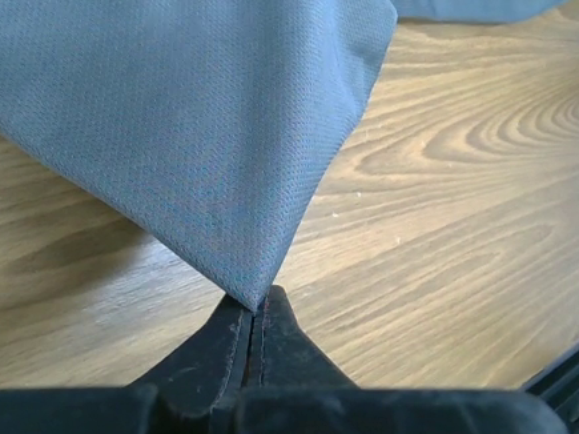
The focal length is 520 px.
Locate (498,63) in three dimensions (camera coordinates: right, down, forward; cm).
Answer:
(11.2, -8.2, 28.4)

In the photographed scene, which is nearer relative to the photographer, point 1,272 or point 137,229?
point 1,272

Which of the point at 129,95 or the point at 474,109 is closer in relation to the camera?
the point at 129,95

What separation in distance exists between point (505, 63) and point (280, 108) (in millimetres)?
187

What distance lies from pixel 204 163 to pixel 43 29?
0.055 meters

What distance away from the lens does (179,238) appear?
13.9cm

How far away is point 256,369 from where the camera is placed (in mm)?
85

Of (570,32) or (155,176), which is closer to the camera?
(155,176)

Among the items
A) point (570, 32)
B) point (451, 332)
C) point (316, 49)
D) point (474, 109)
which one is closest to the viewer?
point (316, 49)

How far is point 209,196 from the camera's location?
0.145 metres

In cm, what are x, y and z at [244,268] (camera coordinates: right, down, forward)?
(-1.2, 1.4, 13.7)

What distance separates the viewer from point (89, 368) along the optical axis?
16.9 cm

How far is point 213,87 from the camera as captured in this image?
0.154m

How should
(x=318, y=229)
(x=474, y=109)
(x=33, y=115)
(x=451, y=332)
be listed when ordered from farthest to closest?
1. (x=451, y=332)
2. (x=474, y=109)
3. (x=318, y=229)
4. (x=33, y=115)

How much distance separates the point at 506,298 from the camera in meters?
0.334

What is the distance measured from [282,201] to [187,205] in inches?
1.05

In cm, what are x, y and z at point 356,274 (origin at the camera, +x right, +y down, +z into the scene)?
(3.1, 2.7, 24.2)

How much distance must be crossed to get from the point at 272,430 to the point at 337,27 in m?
0.170

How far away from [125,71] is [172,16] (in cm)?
2.2

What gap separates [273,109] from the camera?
154 millimetres

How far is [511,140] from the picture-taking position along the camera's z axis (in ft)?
1.000

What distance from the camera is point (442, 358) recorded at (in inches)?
11.81

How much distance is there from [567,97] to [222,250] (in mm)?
291
